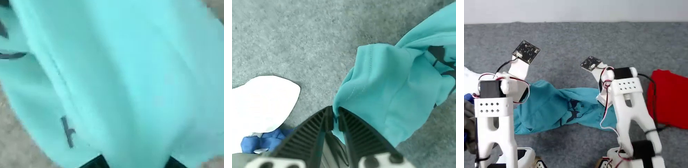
Taking depth into account, what's the distance between the point at (10, 106) and the point at (135, 162)? Straight-line distance, the point at (10, 106) to the point at (135, 162): 11.0 cm.
Check whether the point at (135, 162) lies at a greater depth than the point at (202, 167). (yes/no) no
What depth does the camera see the point at (10, 106) at? In this image, the depth of the point at (10, 106) is roughly 20.1 cm.
What's the depth to the point at (12, 136)? Measured from the camera, the point at (12, 136) is 20.8 cm away.
Compute the depth of the point at (42, 153) in camera coordinates. The photo places the point at (42, 153) at a depth of 21.0 cm.
how far is it the point at (202, 167) to the point at (42, 153) Measured point to point, the point at (202, 167) and the point at (42, 153) are 10.8 cm apart.
